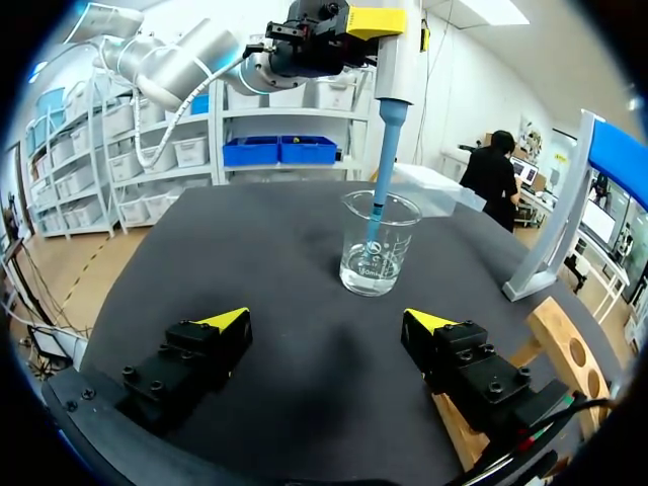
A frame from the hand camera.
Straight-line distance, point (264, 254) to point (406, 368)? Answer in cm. 18.3 cm
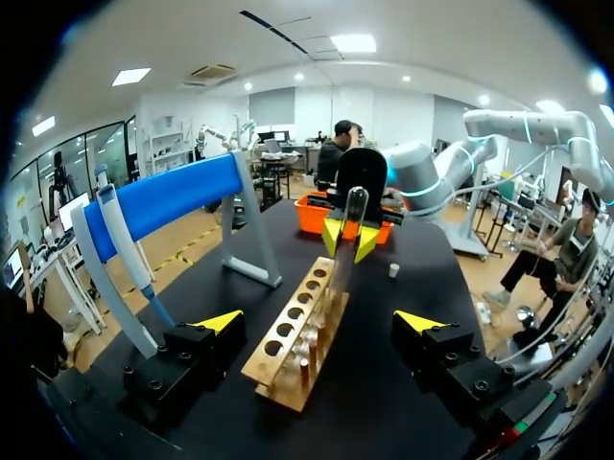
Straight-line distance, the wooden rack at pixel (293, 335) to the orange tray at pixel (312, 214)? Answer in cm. 41.1 cm
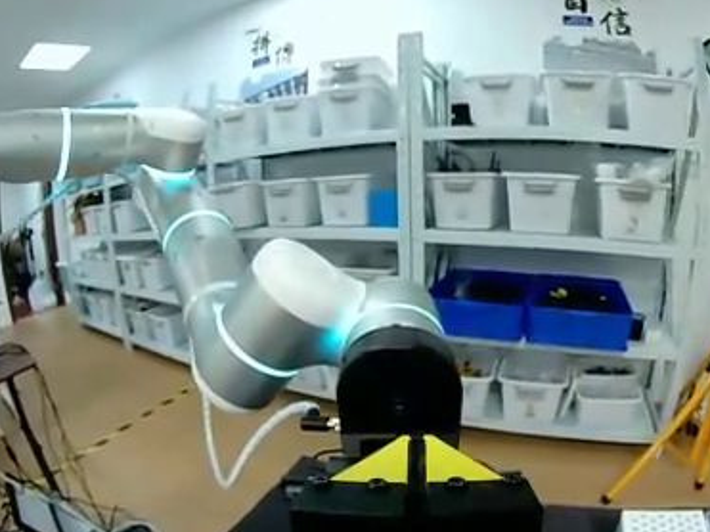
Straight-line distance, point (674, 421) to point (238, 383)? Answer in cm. 151.4 cm
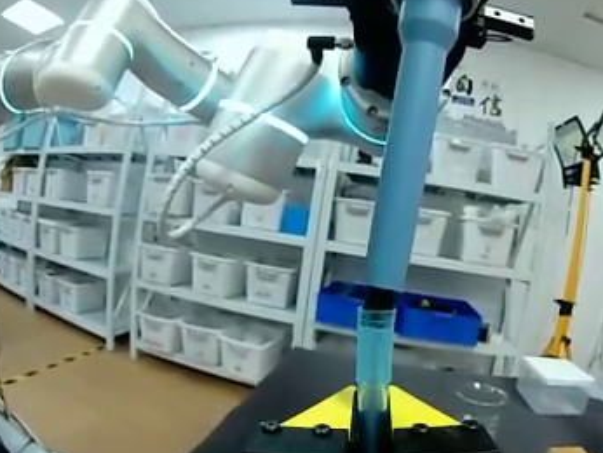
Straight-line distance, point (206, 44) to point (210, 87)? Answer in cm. 272.5 cm
